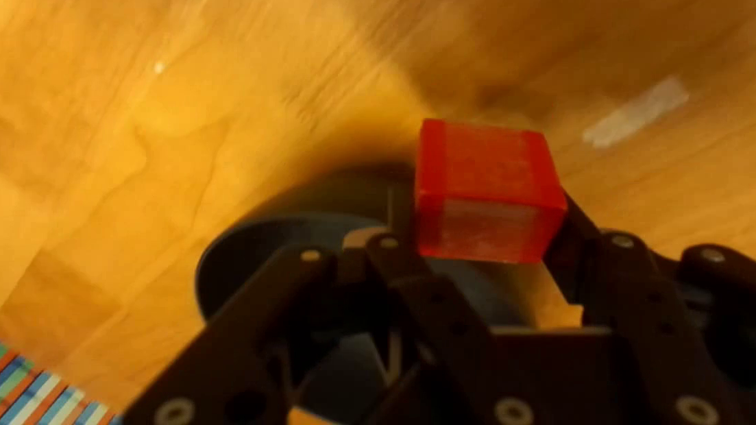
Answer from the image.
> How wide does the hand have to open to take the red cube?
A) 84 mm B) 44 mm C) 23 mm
B)
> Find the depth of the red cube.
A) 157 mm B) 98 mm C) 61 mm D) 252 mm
A)
